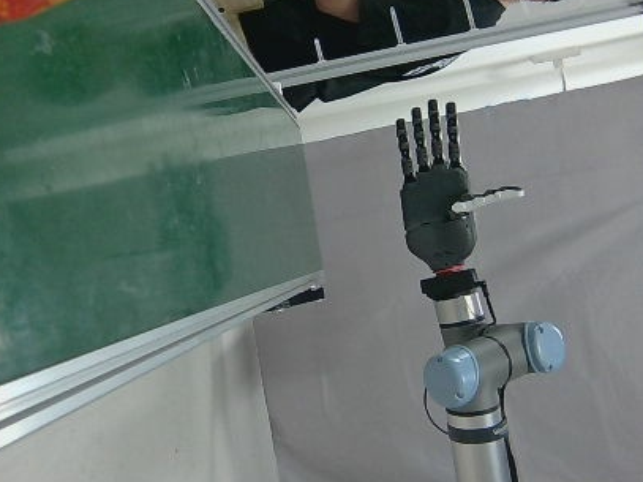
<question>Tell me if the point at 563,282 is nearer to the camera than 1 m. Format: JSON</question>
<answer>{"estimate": false}</answer>
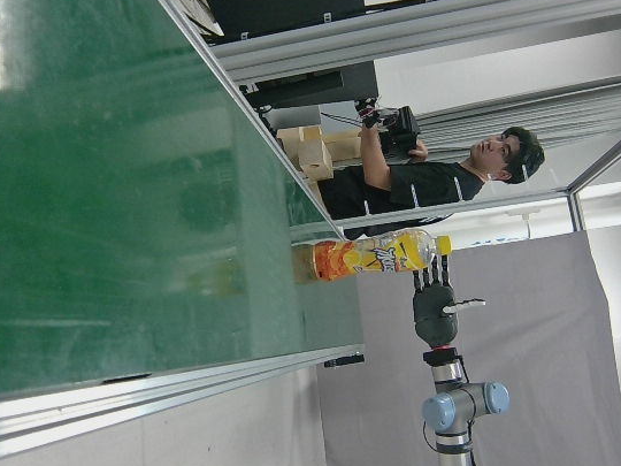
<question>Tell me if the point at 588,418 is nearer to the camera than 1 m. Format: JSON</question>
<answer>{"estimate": false}</answer>
